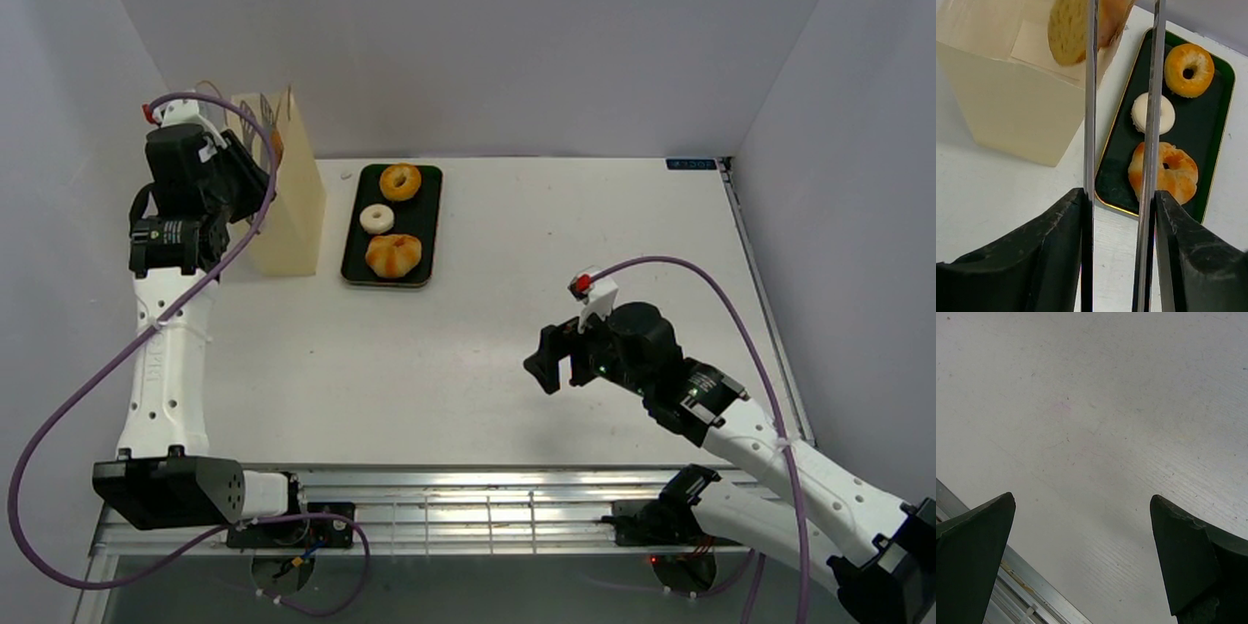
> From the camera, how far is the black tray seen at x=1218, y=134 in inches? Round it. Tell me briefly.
Relative to the camera, the black tray seen at x=1218, y=134 sits at a depth of 22in.
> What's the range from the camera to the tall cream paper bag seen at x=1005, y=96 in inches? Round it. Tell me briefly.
The tall cream paper bag seen at x=1005, y=96 is at a depth of 11in.
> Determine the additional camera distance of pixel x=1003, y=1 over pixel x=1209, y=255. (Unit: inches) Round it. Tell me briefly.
Along the optical axis, pixel x=1003, y=1 is offset behind pixel x=1209, y=255 by 13in.
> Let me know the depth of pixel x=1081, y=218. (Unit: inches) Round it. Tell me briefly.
The z-distance from the camera to pixel x=1081, y=218 is 5in.
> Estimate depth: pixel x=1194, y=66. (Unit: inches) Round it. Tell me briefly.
From the viewpoint of this photo, pixel x=1194, y=66 is 22in away.
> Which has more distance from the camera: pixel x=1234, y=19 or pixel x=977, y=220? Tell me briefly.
Seen from the camera, of pixel x=977, y=220 and pixel x=1234, y=19 the further one is pixel x=1234, y=19.
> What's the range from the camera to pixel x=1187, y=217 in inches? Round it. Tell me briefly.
The camera is separated from pixel x=1187, y=217 by 4in.
